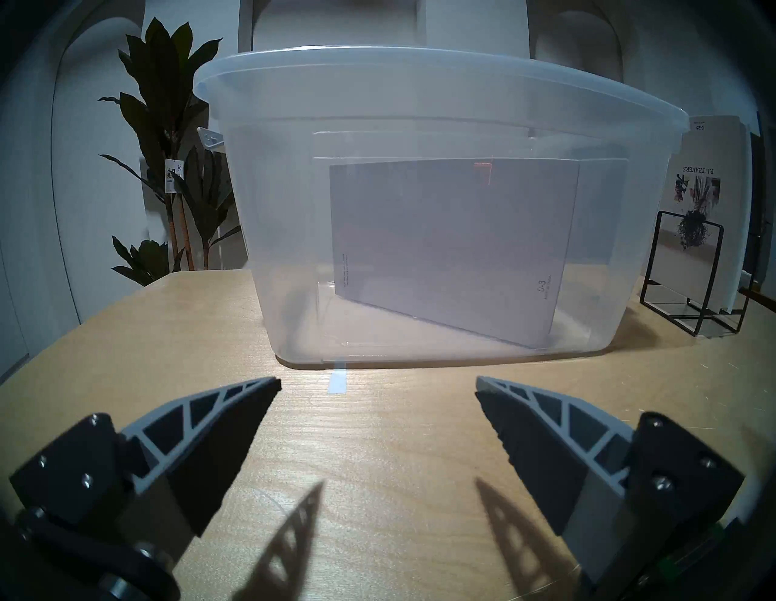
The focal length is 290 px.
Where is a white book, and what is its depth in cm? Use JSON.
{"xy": [456, 243], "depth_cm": 21.1}
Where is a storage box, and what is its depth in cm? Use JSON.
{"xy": [300, 113], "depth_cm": 16.6}
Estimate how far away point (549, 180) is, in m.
0.194
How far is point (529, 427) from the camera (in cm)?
7.4
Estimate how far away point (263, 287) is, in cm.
22.2
